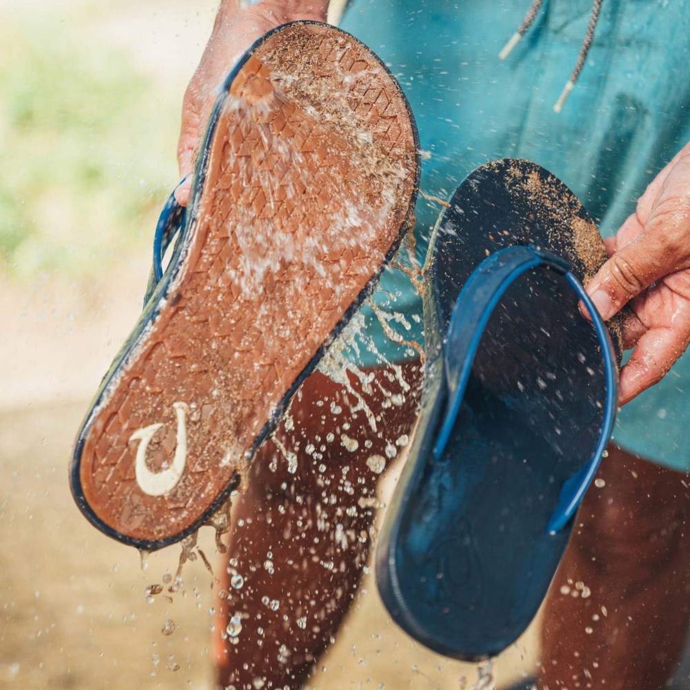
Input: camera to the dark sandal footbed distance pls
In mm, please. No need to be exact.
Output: I'd say 579 mm.
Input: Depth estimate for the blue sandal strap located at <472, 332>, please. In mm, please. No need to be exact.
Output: Around 540 mm.
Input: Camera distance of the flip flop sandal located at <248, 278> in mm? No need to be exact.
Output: Close to 561 mm.
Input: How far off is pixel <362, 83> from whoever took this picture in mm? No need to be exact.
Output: Around 607 mm.
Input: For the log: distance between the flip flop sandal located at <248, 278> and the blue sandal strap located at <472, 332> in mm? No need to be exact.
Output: The distance is about 122 mm.
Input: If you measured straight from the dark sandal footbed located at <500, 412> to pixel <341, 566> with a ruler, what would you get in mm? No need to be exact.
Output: Estimated: 274 mm.
